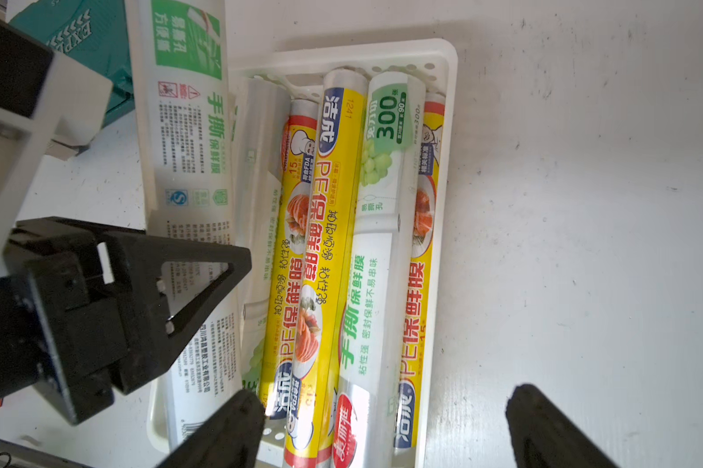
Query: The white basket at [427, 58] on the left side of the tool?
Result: No
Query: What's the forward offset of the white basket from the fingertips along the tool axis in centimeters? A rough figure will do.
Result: About 20 cm
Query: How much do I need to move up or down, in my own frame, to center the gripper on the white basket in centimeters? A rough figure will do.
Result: Up by 10 cm
